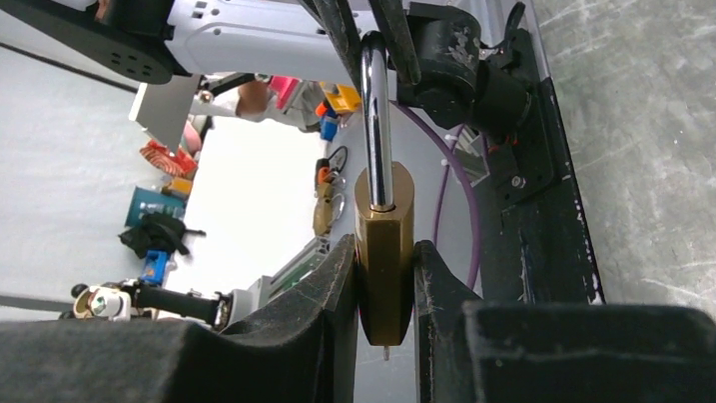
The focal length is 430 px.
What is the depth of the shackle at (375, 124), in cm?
10.8
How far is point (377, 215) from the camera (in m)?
0.110
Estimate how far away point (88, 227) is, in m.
2.348
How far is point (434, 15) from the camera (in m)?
0.363
